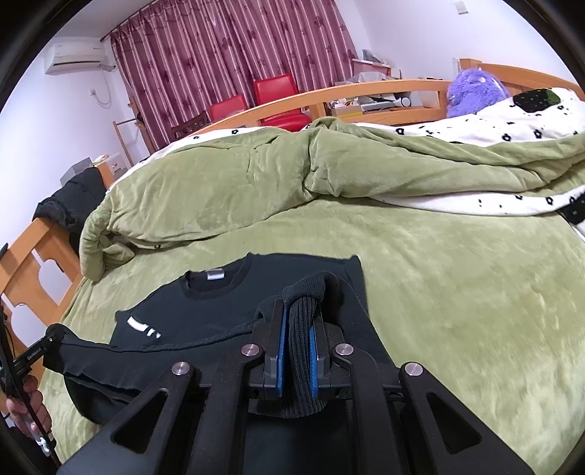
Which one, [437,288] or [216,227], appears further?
[216,227]

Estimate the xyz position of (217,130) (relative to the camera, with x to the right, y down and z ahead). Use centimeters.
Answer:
(-30.3, -45.0, 73.5)

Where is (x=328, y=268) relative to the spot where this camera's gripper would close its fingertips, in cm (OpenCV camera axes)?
(4.9, -0.6, 22.9)

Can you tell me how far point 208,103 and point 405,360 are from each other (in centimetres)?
239.1

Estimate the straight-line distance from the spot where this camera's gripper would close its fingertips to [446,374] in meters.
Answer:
0.207

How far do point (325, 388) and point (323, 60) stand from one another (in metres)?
2.441

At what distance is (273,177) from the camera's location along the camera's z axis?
0.550 meters

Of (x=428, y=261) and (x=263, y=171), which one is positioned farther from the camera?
(x=263, y=171)

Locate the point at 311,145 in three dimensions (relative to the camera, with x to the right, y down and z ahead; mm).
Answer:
(36, -261, 526)

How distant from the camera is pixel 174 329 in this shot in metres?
0.338

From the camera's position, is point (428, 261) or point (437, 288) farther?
point (428, 261)

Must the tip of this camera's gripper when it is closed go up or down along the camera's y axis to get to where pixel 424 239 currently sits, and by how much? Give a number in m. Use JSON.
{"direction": "up", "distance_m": 0.053}

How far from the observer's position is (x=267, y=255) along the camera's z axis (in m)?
0.428

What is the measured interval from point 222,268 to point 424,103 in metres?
1.484

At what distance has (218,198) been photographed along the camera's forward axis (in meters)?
0.576

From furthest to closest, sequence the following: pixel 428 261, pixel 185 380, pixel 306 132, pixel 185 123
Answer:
1. pixel 185 123
2. pixel 306 132
3. pixel 428 261
4. pixel 185 380

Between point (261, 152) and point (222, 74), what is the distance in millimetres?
1777

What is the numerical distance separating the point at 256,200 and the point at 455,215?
0.472 m

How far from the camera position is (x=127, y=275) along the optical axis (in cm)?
57.2

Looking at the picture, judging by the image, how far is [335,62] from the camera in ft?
5.334

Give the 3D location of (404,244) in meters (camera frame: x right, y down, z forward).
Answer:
(0.186, -0.007, 0.360)

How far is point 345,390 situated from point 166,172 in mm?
743

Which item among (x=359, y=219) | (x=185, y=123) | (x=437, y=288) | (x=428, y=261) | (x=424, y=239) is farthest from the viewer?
(x=185, y=123)

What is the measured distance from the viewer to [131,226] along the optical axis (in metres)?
0.560

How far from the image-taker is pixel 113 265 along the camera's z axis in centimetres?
65.1

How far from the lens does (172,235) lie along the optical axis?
1.874 ft

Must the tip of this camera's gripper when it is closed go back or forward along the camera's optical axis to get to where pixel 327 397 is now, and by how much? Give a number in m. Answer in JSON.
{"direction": "back", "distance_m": 0.060}
